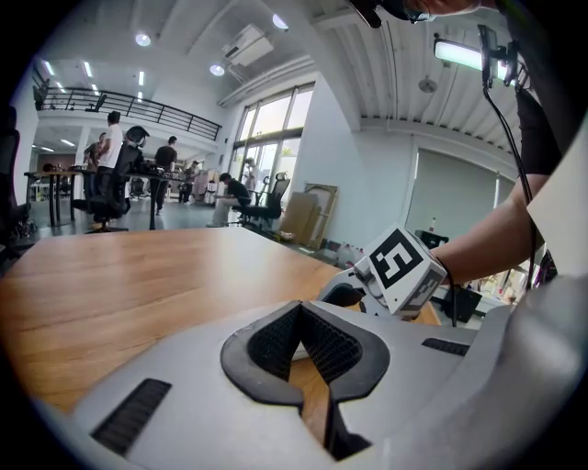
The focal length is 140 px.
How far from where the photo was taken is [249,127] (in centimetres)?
411.8

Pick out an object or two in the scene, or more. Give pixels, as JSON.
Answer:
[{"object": "table", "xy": [110, 276]}]

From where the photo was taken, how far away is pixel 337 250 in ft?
8.117

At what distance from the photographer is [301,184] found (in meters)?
2.802

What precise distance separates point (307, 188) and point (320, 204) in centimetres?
47.2

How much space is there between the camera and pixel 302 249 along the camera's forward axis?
226.1cm

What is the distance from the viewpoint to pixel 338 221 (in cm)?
245.4

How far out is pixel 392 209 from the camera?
1.989 metres

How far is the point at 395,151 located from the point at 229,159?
5205 mm

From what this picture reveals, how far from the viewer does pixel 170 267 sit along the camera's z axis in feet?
0.882

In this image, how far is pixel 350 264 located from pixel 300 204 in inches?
57.49

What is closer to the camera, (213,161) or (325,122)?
(325,122)

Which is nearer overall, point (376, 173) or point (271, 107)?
point (376, 173)

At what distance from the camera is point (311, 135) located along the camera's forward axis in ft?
8.581

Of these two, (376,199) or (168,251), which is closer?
(168,251)

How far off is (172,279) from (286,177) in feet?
7.450

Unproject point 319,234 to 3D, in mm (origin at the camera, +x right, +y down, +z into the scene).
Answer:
(399, 7, 2451)

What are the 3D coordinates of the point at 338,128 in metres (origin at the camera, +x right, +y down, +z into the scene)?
(0.830, -2.104, 2.320)
